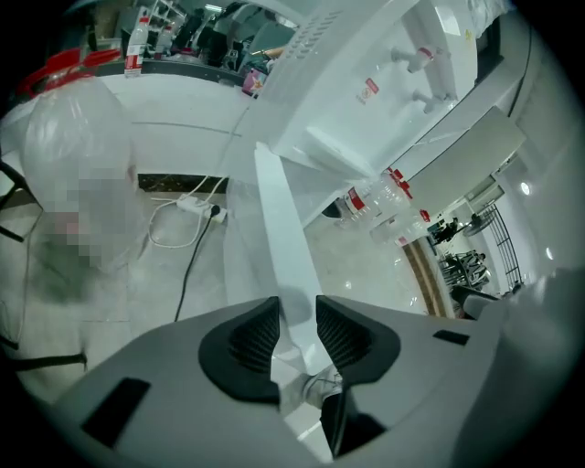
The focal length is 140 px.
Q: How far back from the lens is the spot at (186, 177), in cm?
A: The spot at (186, 177) has a depth from the camera of 41.4 centimeters.
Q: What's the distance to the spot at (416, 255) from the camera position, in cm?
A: The estimated depth of the spot at (416, 255) from the camera is 154.5 centimeters.
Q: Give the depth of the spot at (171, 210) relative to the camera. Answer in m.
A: The camera is separated from the spot at (171, 210) by 0.412 meters.
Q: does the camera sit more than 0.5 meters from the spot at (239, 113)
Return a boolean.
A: False
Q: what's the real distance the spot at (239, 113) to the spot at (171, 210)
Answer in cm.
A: Taking depth into account, the spot at (239, 113) and the spot at (171, 210) are 41.0 centimeters apart.
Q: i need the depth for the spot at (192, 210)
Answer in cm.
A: The z-distance from the camera to the spot at (192, 210) is 44.4 centimeters.
